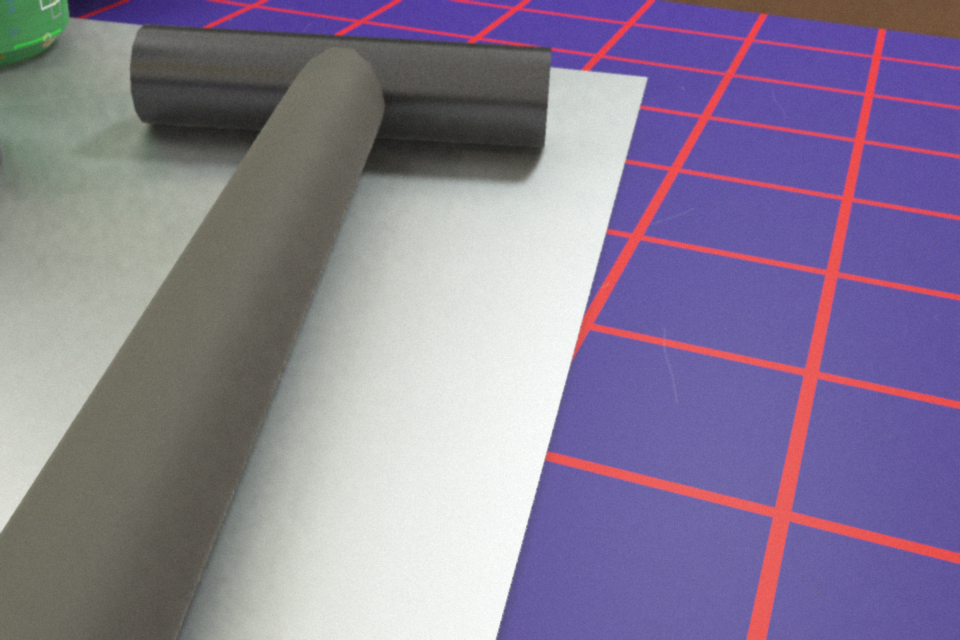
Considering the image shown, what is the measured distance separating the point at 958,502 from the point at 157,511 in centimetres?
12.7

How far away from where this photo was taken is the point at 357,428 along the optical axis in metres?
0.194

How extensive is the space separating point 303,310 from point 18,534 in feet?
0.263

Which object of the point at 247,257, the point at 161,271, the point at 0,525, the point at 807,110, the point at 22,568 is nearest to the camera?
the point at 22,568

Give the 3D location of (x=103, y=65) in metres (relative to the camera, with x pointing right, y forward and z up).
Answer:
(-0.119, 0.357, 0.080)

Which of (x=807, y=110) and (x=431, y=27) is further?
(x=431, y=27)

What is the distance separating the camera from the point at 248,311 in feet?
0.596

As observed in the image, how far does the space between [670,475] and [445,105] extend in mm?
141

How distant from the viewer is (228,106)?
300 millimetres

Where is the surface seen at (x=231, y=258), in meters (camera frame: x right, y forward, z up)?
(-0.042, 0.192, 0.010)

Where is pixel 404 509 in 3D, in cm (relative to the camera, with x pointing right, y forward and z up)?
(-1.2, 17.6, -3.0)

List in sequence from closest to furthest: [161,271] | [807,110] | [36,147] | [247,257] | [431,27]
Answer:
[247,257]
[161,271]
[36,147]
[807,110]
[431,27]

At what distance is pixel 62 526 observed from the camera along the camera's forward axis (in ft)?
0.433

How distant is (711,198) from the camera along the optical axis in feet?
0.945

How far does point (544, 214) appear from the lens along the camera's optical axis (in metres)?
0.273

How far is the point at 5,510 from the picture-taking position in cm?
17.2

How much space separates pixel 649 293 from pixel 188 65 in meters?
0.139

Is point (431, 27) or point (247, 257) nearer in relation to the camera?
point (247, 257)

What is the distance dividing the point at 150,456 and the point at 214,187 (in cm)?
14.4

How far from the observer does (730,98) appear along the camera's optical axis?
1.169ft

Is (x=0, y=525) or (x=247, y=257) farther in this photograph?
(x=247, y=257)

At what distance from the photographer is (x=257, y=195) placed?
21.5 centimetres
